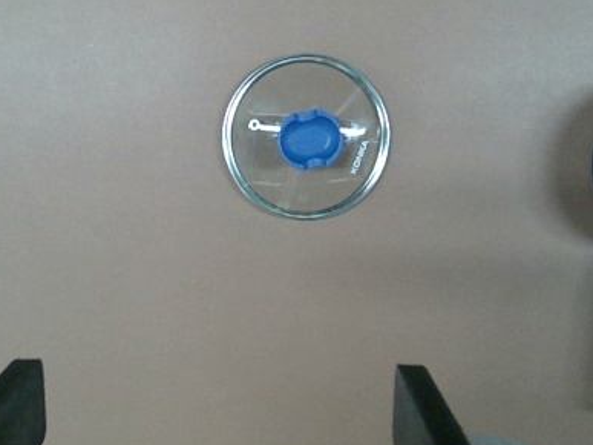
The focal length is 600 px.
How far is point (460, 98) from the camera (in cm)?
61.9
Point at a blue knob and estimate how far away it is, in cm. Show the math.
Pixel: (311, 140)
Edges: (278, 146), (340, 134)
Apparent size = sqrt((340 - 278)**2 + (146 - 134)**2) = 63 px
Real size ~ 5.9 cm
Depth = focal length * real size / apparent size = 600 * 5.9 / 63 = 56.2 cm
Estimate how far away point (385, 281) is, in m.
0.633
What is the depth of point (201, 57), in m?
0.616
